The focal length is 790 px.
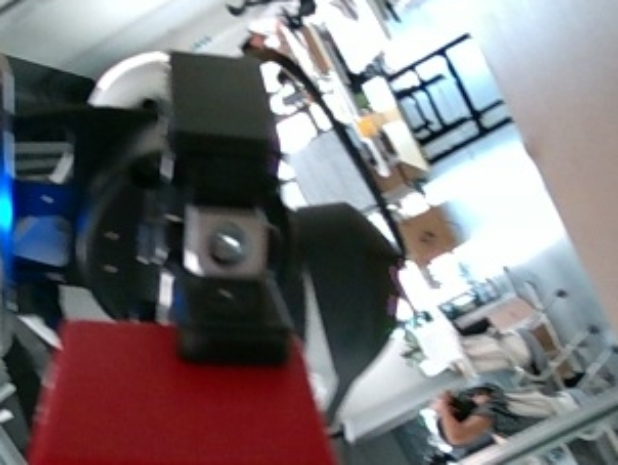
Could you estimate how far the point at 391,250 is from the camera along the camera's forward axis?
387 mm

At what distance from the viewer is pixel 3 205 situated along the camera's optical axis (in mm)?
278

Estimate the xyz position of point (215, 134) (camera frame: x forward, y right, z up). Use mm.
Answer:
(215, -25, 26)

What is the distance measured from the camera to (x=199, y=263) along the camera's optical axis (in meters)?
0.193

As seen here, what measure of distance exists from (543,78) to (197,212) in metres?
1.037

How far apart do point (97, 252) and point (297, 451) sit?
0.158 metres

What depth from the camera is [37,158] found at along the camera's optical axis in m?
0.311

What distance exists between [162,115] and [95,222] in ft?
0.155

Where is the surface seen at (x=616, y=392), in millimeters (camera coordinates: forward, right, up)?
(1540, 600, -313)

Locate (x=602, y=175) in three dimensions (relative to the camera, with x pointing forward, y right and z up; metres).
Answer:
(1.107, 0.400, 0.076)

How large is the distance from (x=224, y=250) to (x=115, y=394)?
2.15 inches

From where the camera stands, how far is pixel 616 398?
153.9cm

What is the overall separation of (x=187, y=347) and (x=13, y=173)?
147mm

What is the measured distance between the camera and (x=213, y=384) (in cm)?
16.1

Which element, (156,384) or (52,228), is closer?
(156,384)

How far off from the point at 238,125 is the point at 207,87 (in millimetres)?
27

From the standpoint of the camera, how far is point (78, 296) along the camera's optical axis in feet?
0.976

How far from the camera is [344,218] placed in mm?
383

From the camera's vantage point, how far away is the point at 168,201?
221 millimetres

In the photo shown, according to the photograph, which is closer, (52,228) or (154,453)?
(154,453)
